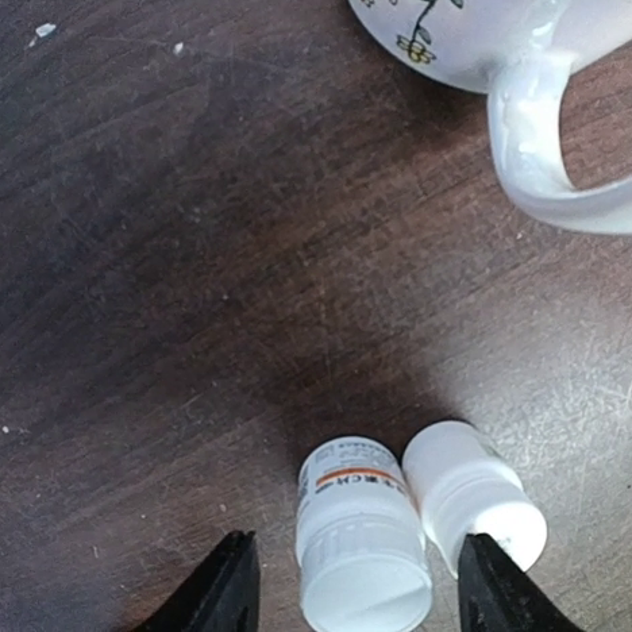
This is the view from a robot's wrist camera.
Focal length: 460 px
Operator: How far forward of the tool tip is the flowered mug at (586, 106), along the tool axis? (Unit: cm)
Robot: 8.6
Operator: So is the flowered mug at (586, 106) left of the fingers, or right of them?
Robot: right
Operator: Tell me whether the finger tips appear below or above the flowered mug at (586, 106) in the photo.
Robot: below
